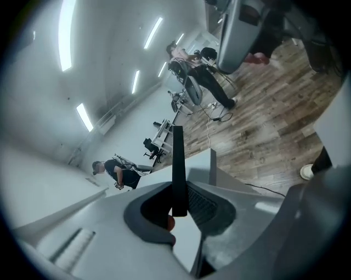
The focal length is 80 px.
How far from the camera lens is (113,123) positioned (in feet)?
10.588

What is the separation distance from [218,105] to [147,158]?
135.92 inches

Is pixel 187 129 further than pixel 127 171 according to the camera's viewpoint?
Yes

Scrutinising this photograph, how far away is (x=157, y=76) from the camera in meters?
5.235

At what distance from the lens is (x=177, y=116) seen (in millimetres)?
5202

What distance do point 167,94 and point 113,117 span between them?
4.682m

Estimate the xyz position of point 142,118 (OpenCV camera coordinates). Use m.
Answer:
(-1.901, -1.308, 4.358)

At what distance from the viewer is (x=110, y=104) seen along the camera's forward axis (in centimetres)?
288.3

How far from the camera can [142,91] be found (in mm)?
4698

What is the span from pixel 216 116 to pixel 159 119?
397.2cm

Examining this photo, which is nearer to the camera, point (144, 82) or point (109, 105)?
point (109, 105)

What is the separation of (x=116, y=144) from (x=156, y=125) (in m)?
2.301

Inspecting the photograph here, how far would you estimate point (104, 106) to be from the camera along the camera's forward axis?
104.39 inches

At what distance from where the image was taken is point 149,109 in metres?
4.819

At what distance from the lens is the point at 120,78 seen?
260.3cm

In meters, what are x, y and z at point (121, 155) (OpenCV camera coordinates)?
(-2.334, 0.623, 3.131)

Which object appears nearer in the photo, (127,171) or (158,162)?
(127,171)
